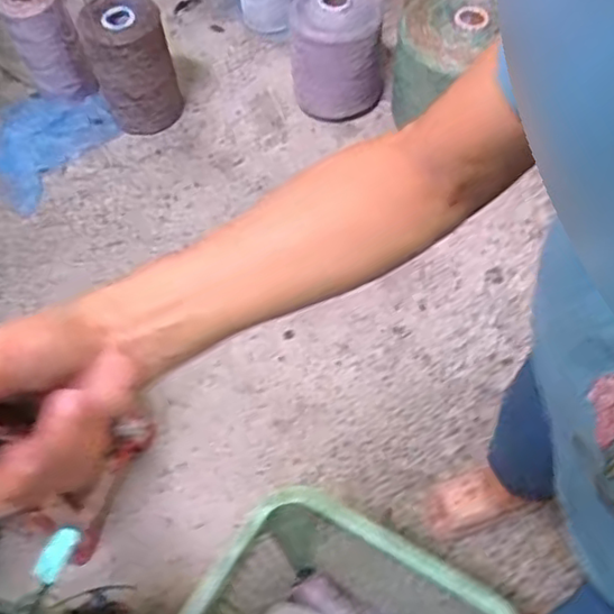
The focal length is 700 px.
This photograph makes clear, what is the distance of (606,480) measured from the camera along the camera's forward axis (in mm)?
303

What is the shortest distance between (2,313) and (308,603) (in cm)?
84.1

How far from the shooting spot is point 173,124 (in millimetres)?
1654

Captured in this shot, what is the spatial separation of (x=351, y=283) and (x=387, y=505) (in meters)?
0.888

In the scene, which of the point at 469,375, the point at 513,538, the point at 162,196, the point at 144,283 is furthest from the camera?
the point at 162,196

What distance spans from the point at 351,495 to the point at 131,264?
67.1 cm

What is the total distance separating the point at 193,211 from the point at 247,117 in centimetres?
28.7

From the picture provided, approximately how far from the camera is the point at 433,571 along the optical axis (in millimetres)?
812

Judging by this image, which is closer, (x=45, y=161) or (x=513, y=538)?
(x=513, y=538)

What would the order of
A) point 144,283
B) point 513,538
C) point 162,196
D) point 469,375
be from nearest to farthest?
point 144,283
point 513,538
point 469,375
point 162,196

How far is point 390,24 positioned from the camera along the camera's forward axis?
5.565ft

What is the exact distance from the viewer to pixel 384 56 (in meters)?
1.713

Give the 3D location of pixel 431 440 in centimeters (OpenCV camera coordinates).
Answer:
(22.5, 24.1, 126.5)

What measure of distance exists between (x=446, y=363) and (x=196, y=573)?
590mm

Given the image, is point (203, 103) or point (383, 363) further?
point (203, 103)

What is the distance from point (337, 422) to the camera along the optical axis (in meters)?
1.291

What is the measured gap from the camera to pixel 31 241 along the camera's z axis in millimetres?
1508

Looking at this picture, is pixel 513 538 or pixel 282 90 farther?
pixel 282 90

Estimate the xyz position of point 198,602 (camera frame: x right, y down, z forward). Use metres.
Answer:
(-0.123, 0.334, 0.790)

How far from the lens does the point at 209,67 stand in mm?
1741

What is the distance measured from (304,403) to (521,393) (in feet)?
2.107

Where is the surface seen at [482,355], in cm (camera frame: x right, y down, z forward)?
(33.7, 9.3, 134.9)

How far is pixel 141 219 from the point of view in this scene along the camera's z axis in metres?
1.534
